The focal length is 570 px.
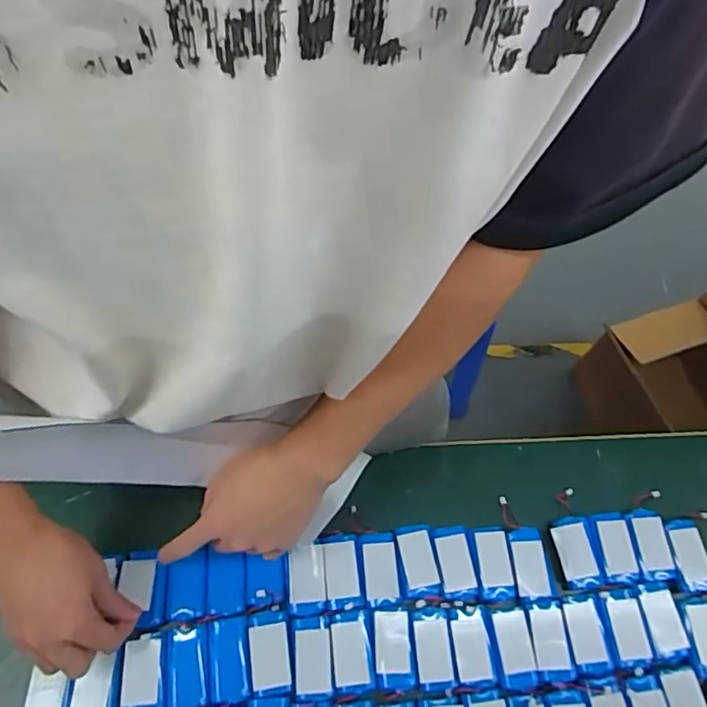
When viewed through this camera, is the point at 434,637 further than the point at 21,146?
Yes

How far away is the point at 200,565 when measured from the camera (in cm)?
54.7

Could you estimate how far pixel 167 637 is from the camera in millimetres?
519

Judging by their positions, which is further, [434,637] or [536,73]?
[434,637]

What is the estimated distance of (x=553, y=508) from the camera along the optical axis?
0.59 metres

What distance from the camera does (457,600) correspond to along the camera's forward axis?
542 millimetres

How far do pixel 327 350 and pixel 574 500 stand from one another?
372 millimetres

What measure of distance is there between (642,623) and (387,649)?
0.24m

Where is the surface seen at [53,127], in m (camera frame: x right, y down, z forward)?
(-0.100, -0.075, 0.190)

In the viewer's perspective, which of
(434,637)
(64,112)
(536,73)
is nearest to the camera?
(64,112)

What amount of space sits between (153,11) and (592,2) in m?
0.15

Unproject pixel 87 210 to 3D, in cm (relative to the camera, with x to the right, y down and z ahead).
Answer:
(-10.5, -5.7, 22.7)

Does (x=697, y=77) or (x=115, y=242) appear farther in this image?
(x=697, y=77)

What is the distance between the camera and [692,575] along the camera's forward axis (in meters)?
0.56

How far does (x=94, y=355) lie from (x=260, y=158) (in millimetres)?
167

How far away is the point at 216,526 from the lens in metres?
0.47

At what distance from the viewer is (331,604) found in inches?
21.03

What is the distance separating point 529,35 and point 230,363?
0.654ft

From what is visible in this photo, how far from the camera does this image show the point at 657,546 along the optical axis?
56.7cm

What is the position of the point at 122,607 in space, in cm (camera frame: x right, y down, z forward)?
(-19.6, 21.6, 48.7)

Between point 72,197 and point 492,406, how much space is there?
4.173 feet

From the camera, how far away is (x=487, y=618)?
53.4cm

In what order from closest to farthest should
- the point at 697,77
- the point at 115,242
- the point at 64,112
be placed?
the point at 64,112
the point at 115,242
the point at 697,77
